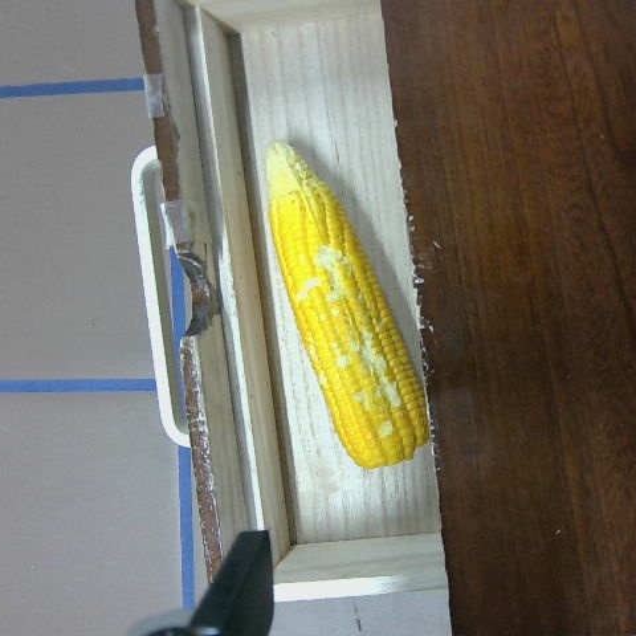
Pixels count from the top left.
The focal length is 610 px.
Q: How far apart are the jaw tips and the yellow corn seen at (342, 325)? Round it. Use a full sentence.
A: The gap between the jaw tips and the yellow corn seen at (342, 325) is about 7 inches.
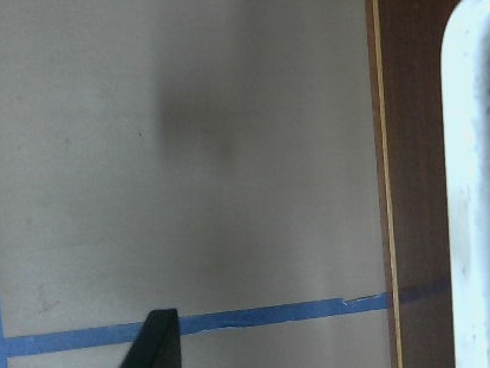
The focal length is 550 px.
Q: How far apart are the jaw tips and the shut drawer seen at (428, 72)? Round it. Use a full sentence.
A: The gap between the jaw tips and the shut drawer seen at (428, 72) is about 5 inches.
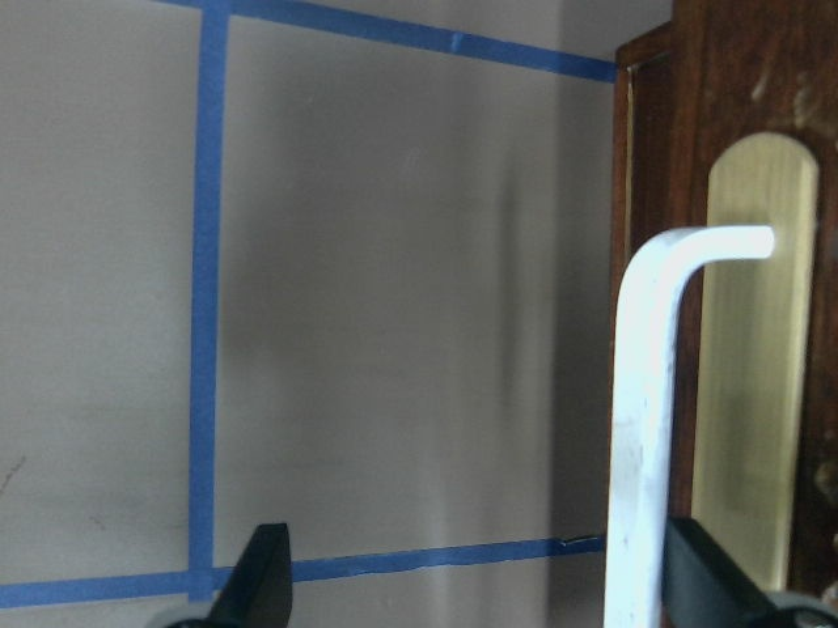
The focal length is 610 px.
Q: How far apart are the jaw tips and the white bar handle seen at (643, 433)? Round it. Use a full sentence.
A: The gap between the jaw tips and the white bar handle seen at (643, 433) is about 2 inches.
